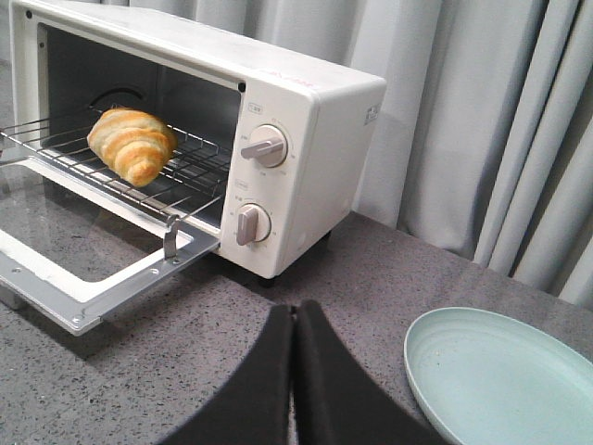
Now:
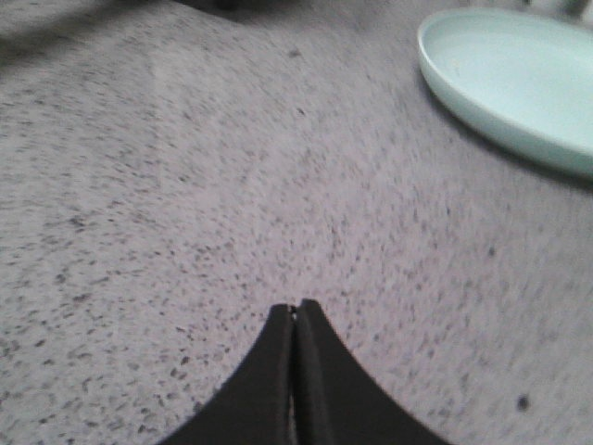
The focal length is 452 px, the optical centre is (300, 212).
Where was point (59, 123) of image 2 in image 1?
[136, 407]
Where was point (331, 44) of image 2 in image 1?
[339, 326]
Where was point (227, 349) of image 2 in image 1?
out of view
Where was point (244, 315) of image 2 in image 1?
out of view
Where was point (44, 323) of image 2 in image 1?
out of view
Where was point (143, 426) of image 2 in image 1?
out of view
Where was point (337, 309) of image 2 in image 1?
out of view
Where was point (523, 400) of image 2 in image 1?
out of view
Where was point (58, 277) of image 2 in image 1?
out of view
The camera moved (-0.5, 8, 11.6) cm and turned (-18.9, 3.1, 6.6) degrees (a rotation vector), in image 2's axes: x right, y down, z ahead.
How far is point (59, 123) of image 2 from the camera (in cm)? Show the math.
Match in image 1: (136, 407)
Lens distortion: small
Corrected for the turn = (136, 407) rotated by (18.9, -3.1, -6.6) degrees = (137, 267)
Shift in y = 267 - 123 = 144 px
Pixels from centre = 267 - 212 = 55 px
Depth = (focal length * move down - pixels from centre * move ahead) / shift = (452 * 8 - 55 * 11.6) / 144 = (3616 - 638) / 144 = 2978 / 144 = 20.7 cm
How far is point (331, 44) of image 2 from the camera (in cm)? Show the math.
Match in image 1: (339, 326)
Lens distortion: small
Corrected for the turn = (339, 326) rotated by (18.9, -3.1, -6.6) degrees = (318, 171)
Shift in y = 171 - 44 = 127 px
Pixels from centre = 171 - 212 = -41 px
Depth = (focal length * move down - pixels from centre * move ahead) / shift = (452 * 8 - (-41) * 11.6) / 127 = (3616 - (-475.6)) / 127 = 4091.6 / 127 = 32.2 cm
